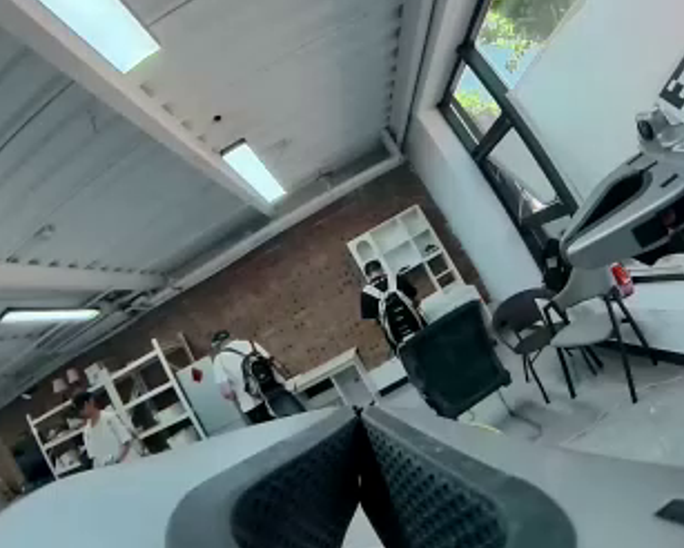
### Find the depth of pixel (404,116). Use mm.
roughly 3722 mm

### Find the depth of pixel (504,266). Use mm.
roughly 3771 mm

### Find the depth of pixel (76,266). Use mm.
roughly 3269 mm

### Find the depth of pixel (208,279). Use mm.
roughly 4865 mm

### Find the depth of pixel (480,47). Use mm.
roughly 2441 mm

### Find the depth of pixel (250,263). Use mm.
roughly 4832 mm

